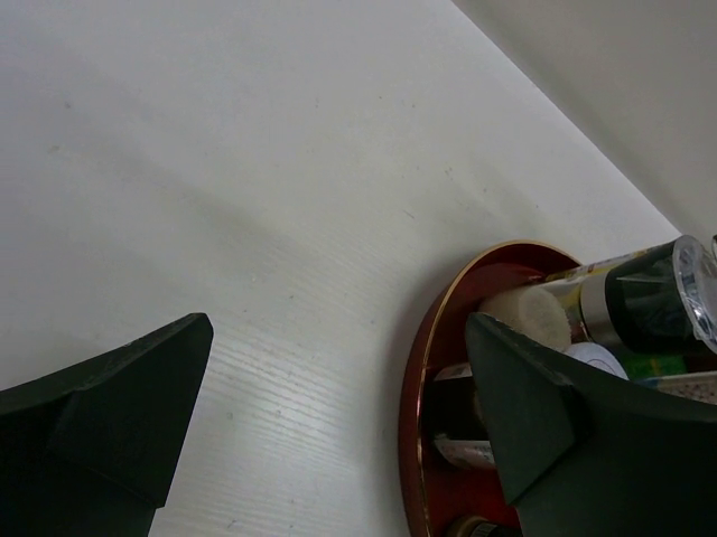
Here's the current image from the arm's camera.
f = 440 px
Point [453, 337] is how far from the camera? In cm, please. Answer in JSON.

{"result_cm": 29.3}

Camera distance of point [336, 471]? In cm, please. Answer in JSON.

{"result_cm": 22.5}

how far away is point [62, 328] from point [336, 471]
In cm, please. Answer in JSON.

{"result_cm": 14.5}

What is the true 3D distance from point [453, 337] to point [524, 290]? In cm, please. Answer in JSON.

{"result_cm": 5.7}

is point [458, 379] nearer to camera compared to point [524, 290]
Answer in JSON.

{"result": true}

